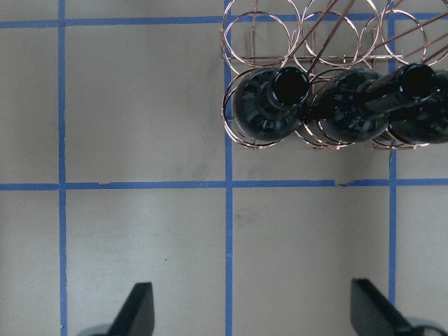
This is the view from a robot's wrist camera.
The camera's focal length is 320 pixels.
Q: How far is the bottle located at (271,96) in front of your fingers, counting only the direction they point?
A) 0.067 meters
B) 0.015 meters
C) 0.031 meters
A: A) 0.067 meters
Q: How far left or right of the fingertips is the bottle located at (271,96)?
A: Right by 0.018 meters.
